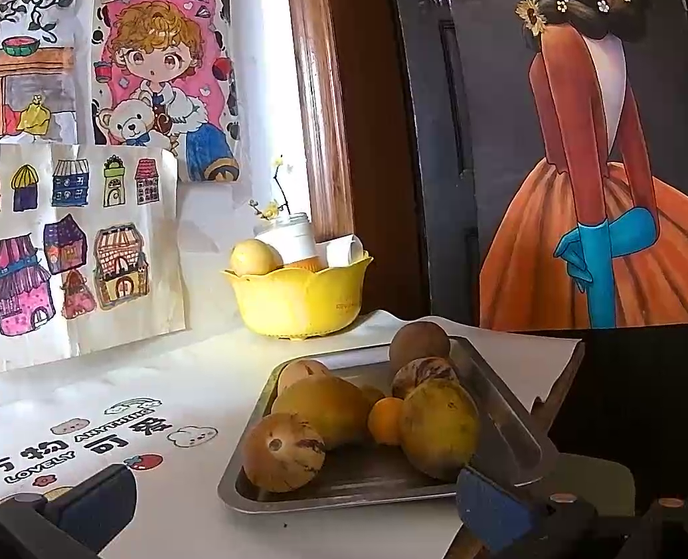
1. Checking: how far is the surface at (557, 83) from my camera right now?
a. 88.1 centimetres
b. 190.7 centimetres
a
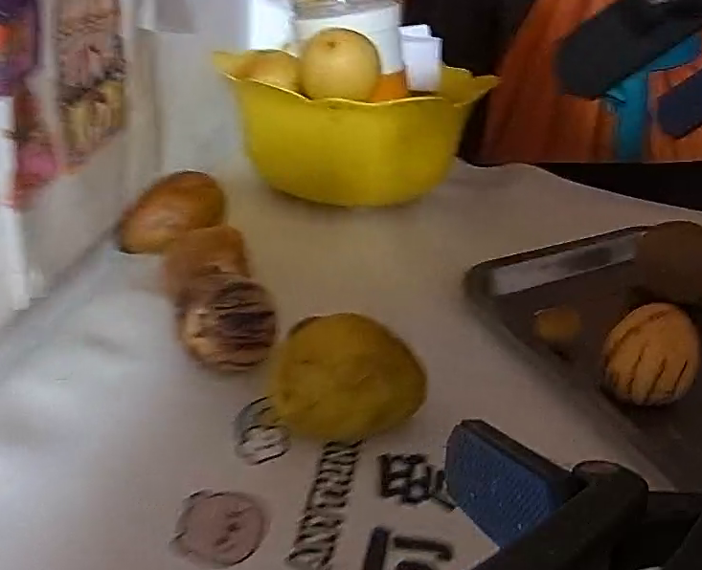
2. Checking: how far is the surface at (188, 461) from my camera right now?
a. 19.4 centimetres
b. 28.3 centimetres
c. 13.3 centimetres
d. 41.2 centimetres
b
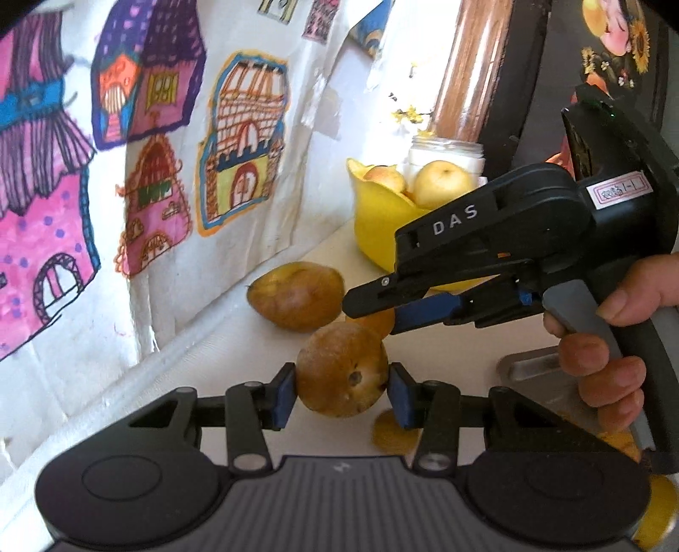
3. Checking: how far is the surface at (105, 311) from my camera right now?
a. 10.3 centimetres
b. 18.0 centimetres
a
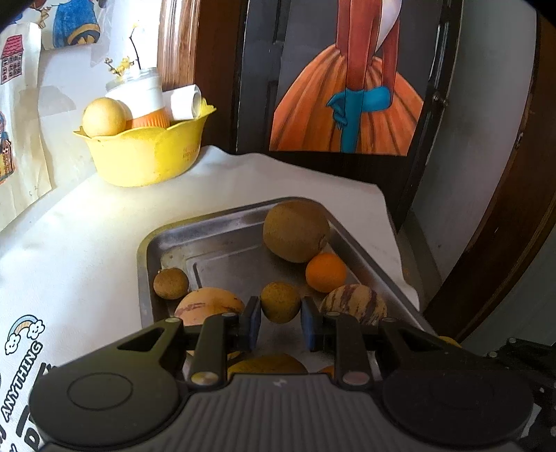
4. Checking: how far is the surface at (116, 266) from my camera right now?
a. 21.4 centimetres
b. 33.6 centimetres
a
